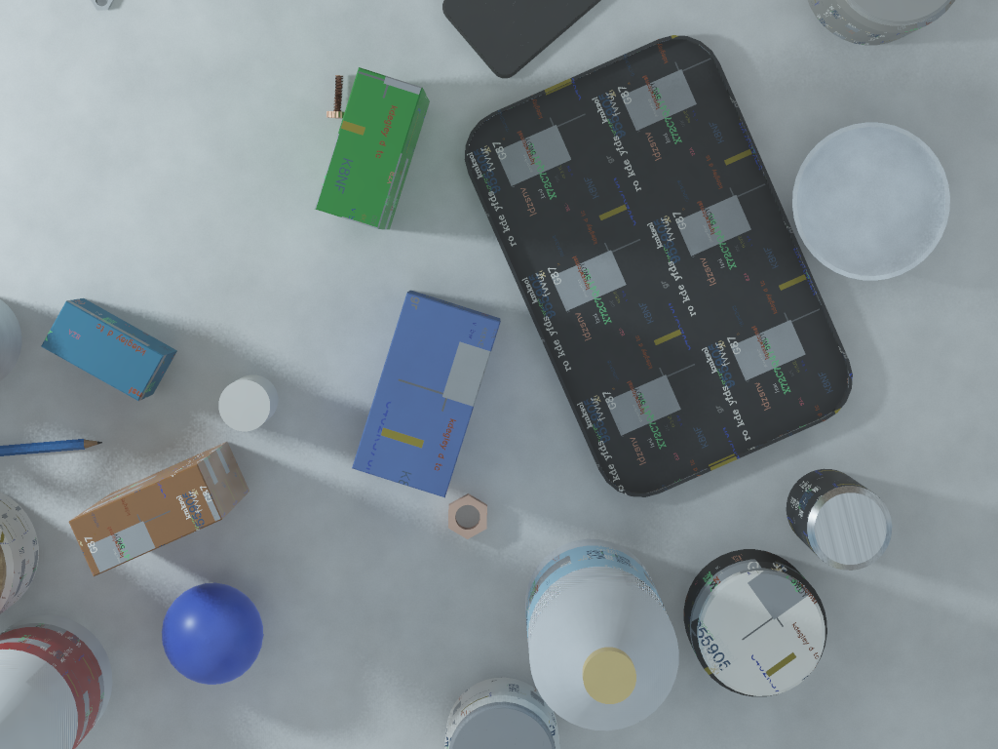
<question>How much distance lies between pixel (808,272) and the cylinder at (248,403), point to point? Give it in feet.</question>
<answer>1.2</answer>
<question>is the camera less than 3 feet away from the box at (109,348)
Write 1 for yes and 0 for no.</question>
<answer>0</answer>
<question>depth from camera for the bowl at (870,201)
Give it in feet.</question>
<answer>6.1</answer>
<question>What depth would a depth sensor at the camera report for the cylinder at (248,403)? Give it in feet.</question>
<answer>5.9</answer>
